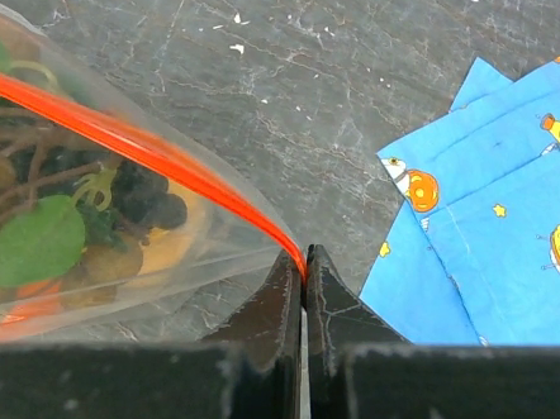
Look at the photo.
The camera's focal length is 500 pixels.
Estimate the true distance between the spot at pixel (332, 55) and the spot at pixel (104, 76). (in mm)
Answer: 173 mm
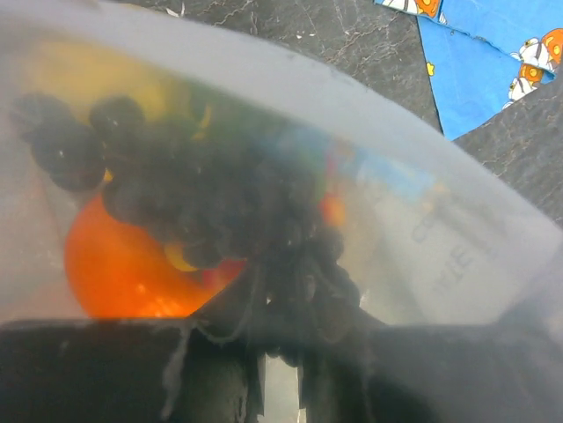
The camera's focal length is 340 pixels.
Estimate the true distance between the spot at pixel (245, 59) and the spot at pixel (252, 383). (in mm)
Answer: 210 mm
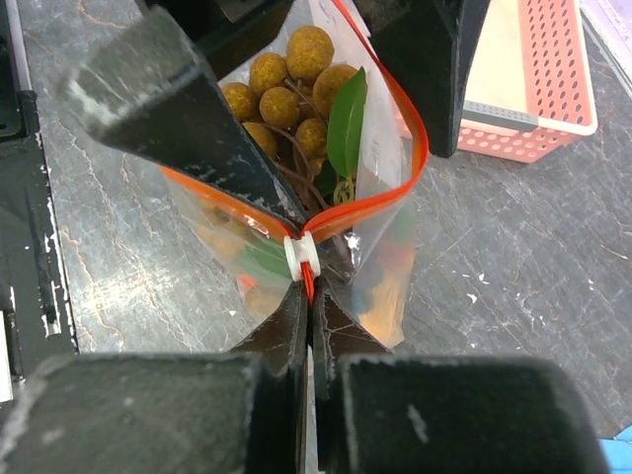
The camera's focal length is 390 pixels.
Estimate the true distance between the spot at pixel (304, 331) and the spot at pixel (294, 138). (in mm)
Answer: 137 mm
